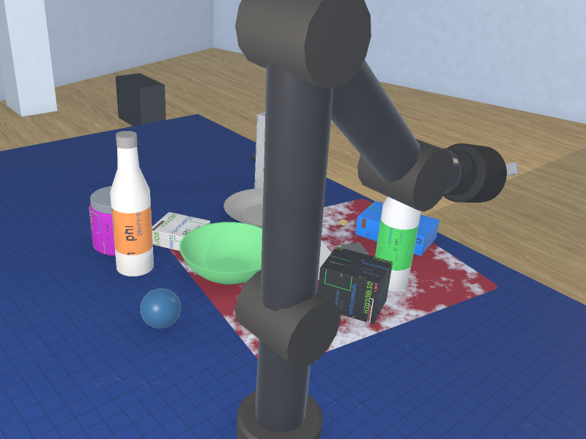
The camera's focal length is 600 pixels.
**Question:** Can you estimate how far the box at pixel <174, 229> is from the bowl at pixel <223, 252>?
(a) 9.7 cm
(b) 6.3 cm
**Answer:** a

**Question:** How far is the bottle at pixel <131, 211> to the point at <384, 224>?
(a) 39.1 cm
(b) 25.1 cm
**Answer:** a

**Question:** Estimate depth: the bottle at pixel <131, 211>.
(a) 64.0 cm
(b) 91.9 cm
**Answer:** b

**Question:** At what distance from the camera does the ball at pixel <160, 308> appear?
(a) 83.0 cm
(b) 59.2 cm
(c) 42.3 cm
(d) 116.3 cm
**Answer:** a

